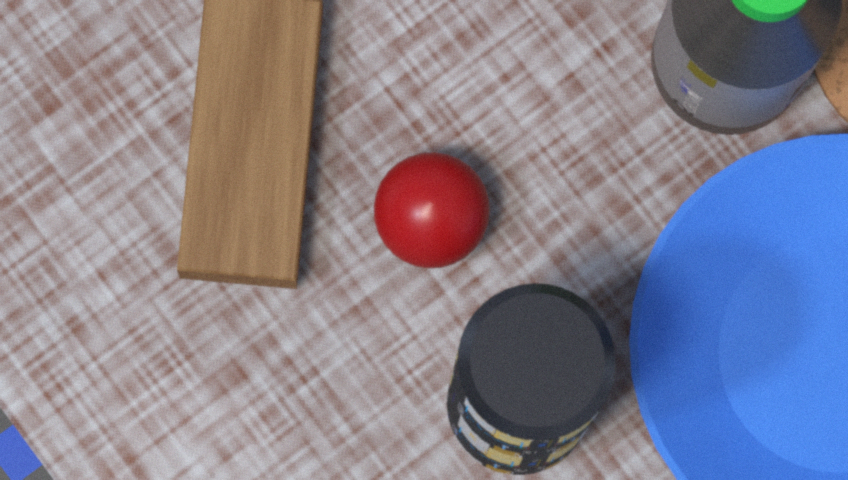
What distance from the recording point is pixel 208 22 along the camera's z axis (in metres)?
1.304

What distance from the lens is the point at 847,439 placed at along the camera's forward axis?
1304 mm

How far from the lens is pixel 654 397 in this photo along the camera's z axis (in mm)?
1288

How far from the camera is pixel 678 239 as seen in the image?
1297mm

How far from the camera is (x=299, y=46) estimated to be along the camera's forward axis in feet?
4.276

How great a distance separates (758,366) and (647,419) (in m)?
0.052

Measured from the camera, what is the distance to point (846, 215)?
4.310 feet

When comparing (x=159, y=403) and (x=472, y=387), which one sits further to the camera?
(x=159, y=403)

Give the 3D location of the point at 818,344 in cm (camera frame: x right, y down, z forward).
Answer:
(14.7, 3.9, 130.9)

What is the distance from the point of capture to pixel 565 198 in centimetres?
132.0

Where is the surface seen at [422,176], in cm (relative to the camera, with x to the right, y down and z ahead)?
(-0.1, -2.3, 127.9)

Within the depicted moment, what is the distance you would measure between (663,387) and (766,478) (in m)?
0.051

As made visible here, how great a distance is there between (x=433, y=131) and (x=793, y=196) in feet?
0.449

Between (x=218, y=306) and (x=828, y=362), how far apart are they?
0.747 ft

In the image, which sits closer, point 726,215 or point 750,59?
point 750,59

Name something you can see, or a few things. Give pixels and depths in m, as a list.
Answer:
- block (250, 142): 1.297 m

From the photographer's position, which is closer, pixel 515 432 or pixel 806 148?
pixel 515 432

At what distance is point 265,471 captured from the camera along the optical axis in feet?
4.270
